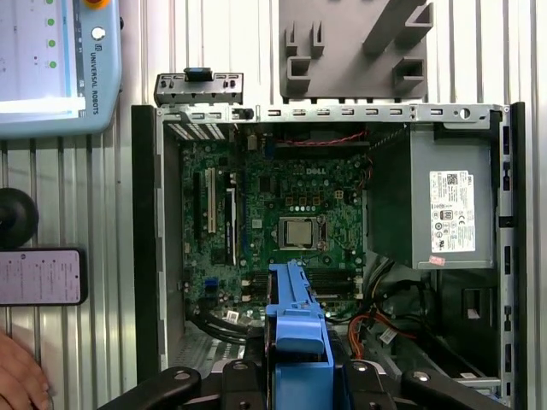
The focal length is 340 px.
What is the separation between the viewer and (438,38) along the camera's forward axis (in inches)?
18.88

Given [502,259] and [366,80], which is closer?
[502,259]

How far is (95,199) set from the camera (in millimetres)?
470

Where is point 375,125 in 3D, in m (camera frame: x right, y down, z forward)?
(0.097, -0.079, 0.320)

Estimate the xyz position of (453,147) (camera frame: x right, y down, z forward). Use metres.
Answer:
(0.171, -0.059, 0.320)

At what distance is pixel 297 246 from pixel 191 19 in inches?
13.83

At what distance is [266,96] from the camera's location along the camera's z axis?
47.4cm

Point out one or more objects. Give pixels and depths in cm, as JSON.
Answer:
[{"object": "disk", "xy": [295, 321], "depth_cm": 12.7}, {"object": "pendant", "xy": [52, 68], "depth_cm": 43.4}, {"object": "phone", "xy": [43, 275], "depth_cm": 45.6}]

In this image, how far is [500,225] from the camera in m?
0.312

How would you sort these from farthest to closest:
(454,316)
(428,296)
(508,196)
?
1. (428,296)
2. (454,316)
3. (508,196)

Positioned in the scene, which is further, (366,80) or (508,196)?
(366,80)

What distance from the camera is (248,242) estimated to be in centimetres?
45.5

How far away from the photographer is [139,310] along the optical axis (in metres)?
0.301

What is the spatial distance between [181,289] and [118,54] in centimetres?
31.6

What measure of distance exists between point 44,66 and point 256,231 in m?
0.352

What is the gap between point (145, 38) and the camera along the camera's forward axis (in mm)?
473

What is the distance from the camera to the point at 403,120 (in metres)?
0.304

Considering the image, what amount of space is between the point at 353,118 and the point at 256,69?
22.7 cm
